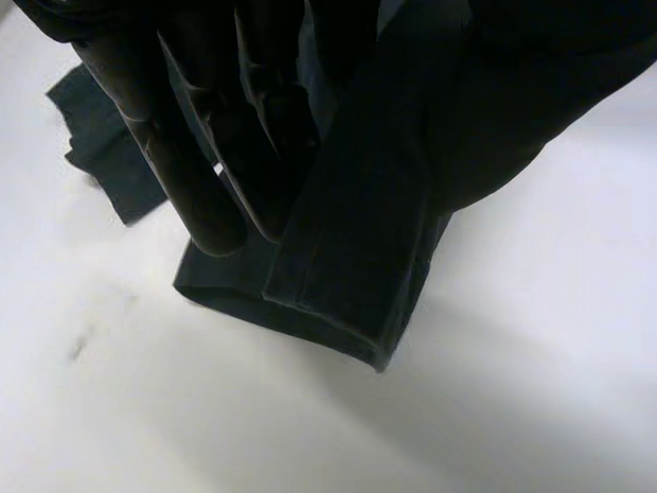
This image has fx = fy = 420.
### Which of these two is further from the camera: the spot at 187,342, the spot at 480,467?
The spot at 187,342.

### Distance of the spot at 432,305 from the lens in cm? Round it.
23 centimetres.

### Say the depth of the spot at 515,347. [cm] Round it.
21 centimetres.

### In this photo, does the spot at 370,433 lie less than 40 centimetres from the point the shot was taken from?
Yes.

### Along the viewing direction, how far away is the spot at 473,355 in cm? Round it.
22 centimetres.

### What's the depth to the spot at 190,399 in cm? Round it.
25 centimetres.

